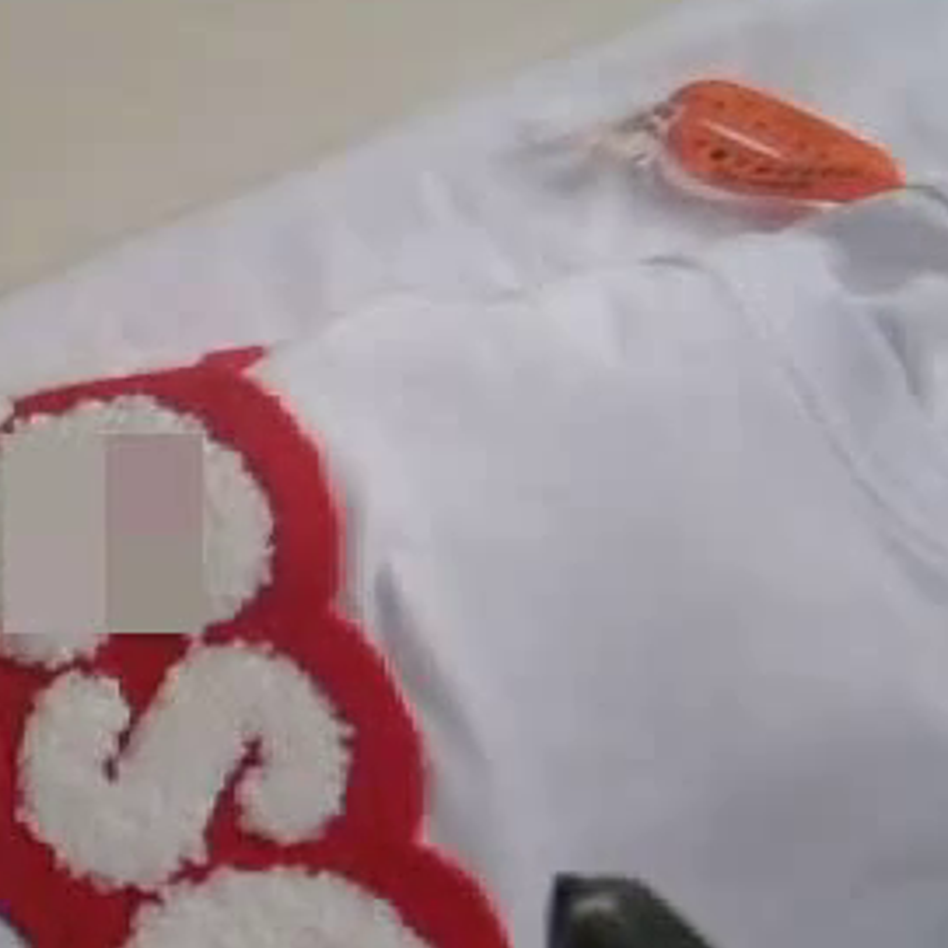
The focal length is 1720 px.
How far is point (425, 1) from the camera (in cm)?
35.9
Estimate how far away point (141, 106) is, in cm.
33.6
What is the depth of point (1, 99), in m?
0.329
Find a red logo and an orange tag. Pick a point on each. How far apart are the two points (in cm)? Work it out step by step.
Red logo: at (183, 799), depth ≈ 24.4 cm
Orange tag: at (767, 141), depth ≈ 35.8 cm
Difference across the image ≈ 16.8 cm
Depth difference = 35.8 - 24.4 = 11.4 cm
Total distance = √(difference across the image² + depth difference²) = √(16.8² + 11.4²) = 20.3 cm
